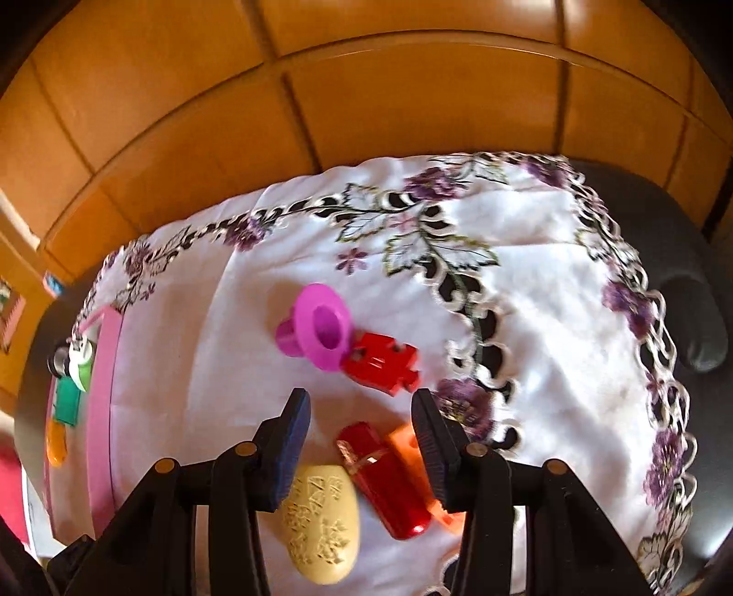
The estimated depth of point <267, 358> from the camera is 204 mm.
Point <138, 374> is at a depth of 219 mm.
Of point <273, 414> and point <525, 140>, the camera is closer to point <273, 414>.
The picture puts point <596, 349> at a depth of 150 mm.
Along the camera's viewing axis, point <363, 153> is 352 mm out.
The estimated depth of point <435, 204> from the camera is 250 mm.
